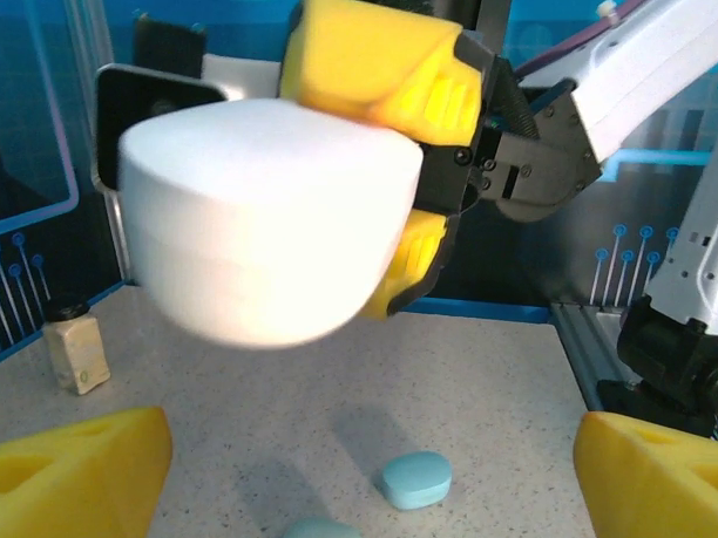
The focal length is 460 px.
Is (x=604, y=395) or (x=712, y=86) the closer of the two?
(x=604, y=395)

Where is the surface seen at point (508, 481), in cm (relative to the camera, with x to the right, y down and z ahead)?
(13.2, 18.8, 40.0)

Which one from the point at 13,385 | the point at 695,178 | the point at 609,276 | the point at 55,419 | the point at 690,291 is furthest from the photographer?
the point at 609,276

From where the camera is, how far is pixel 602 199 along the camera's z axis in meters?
0.65

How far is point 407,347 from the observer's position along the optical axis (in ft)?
1.98

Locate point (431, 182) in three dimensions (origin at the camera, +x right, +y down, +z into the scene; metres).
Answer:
(0.021, -0.025, 0.132)

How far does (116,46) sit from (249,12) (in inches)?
8.93

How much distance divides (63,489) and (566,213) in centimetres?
70.2

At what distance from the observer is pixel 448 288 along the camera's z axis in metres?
0.75

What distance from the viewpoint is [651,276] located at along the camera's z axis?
673 millimetres

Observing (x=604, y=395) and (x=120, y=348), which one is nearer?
(x=604, y=395)

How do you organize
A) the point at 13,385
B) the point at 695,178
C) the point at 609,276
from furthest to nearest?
the point at 609,276 → the point at 695,178 → the point at 13,385

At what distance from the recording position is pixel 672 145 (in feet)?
1.99

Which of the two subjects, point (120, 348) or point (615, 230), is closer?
point (120, 348)

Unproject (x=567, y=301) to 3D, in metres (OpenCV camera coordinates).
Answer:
(0.329, 0.052, 0.715)

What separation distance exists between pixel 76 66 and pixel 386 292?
0.78 metres

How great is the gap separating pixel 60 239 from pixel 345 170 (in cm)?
78.1

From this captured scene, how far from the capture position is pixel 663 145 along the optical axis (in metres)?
0.61

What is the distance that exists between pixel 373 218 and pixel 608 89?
0.24m

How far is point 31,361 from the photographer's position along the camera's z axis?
22.58 inches

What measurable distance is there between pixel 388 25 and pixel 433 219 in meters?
0.05

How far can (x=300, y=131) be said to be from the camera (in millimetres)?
73

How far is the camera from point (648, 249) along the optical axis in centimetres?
65.9
